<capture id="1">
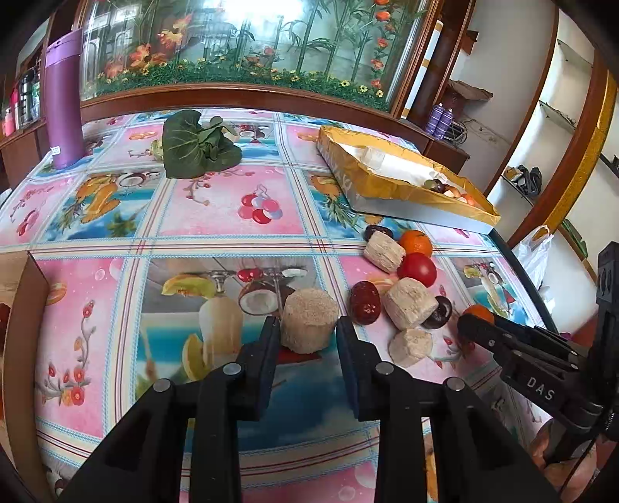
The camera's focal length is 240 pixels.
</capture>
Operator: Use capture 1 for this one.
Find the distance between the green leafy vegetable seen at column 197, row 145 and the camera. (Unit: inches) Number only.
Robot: 8.5
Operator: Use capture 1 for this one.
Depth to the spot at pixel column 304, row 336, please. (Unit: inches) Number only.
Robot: 4.6
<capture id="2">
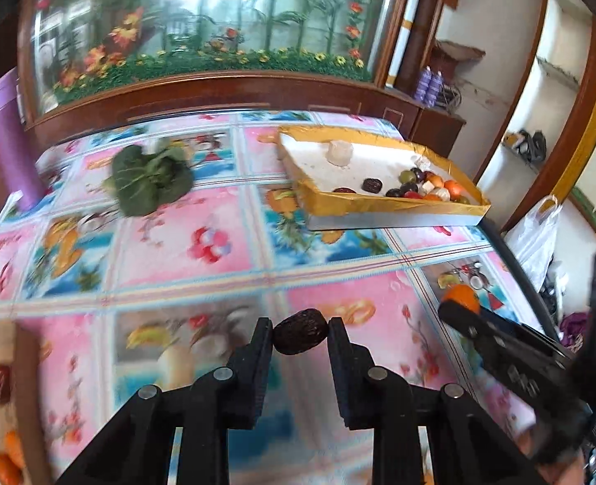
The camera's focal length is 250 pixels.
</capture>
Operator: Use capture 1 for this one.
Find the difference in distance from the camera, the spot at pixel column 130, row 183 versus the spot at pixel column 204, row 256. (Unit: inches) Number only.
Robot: 1.4
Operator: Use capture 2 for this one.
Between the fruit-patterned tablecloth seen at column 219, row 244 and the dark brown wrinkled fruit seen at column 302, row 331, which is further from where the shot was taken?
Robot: fruit-patterned tablecloth
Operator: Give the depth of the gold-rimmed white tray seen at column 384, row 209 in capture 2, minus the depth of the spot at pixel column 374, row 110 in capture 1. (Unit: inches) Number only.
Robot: -32.8
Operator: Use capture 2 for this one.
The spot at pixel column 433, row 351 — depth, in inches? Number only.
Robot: 7.1
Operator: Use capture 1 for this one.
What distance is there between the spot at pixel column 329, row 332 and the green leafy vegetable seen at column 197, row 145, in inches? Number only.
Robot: 9.1
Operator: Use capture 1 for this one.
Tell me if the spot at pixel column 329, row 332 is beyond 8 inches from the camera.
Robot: no
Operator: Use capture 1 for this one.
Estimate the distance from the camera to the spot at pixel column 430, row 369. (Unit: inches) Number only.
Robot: 5.5
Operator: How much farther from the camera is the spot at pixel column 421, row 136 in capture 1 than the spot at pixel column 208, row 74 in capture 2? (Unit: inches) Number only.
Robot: 10.4
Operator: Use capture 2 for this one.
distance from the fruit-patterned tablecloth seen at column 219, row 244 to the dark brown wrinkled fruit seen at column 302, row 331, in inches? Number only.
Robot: 5.6
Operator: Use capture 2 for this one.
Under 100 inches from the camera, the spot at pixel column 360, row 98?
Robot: yes
